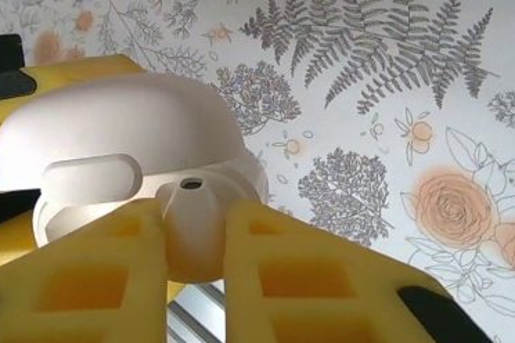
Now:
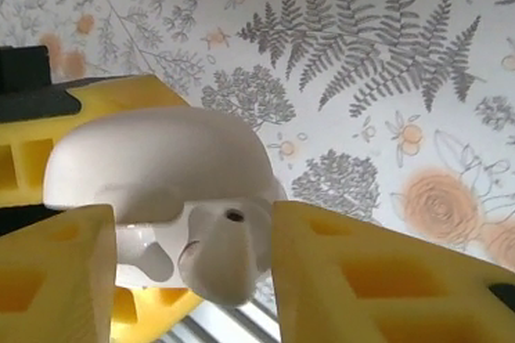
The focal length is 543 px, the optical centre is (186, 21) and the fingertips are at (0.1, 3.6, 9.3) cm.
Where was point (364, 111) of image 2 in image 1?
[372, 108]
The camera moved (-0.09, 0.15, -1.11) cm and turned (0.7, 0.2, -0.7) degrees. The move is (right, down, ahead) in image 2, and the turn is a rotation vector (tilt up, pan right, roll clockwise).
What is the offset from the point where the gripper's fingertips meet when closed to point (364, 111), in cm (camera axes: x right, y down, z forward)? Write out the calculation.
Match in image 1: (372, 108)
Lens distortion: small
Without the rotation = (372, 108) rotated by (-0.7, -0.2, 0.7) degrees = (369, 117)
Shift in y = 117 - 111 = 6 px, too small to triangulate
Depth by eye: about 33.6 cm
Right of the camera = (x - centre x) * depth / focal length = (364 - 186) * 33.6 / 543 = 11.0 cm
Down from the camera = (y - centre y) * depth / focal length = (111 - 21) * 33.6 / 543 = 5.6 cm
Offset = (right, down, depth) - fingertips = (11.0, 5.6, 33.6) - (0.1, 3.6, 9.3) = (10.9, 2.0, 24.3) cm
Is that point where the fingertips would close? no
